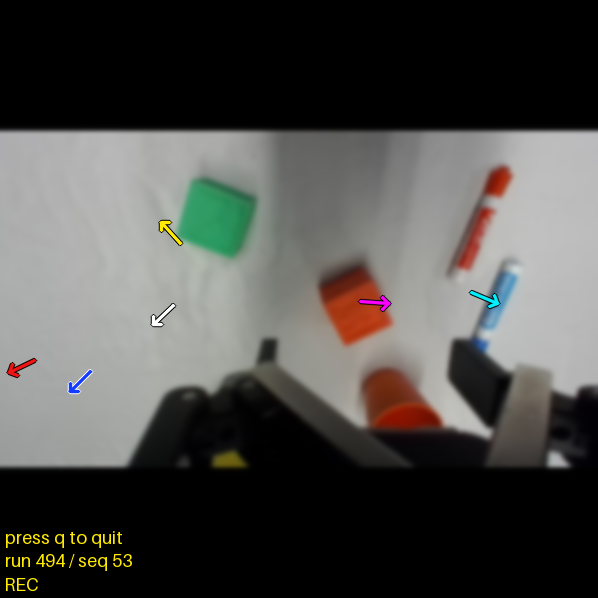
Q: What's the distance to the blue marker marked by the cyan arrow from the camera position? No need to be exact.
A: about 38cm
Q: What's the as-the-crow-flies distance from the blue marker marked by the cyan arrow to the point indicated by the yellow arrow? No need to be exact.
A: about 39cm
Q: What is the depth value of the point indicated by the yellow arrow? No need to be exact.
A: about 35cm
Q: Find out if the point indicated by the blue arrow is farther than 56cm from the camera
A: no
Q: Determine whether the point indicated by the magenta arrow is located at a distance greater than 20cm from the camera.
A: yes
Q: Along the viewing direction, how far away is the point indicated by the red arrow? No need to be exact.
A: about 40cm
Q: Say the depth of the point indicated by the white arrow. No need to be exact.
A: about 39cm
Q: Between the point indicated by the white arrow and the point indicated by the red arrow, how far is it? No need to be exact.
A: about 20cm
